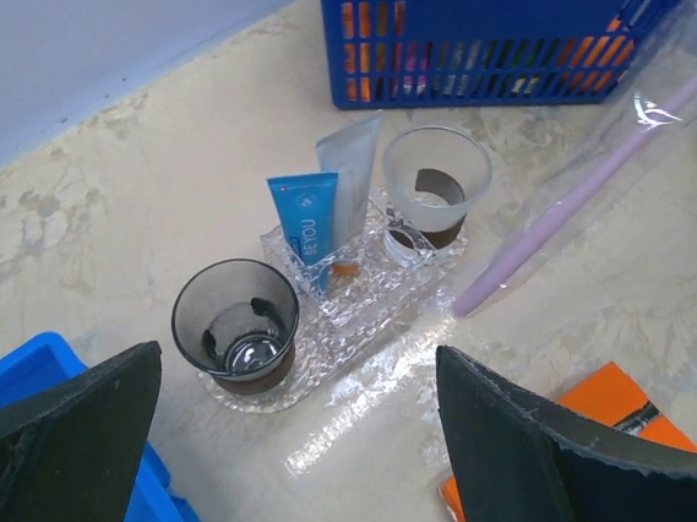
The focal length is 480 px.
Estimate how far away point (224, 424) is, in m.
0.39
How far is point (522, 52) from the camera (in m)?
0.47
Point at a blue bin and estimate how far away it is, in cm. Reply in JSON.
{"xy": [408, 42], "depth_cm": 45.8}
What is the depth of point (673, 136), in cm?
52.3
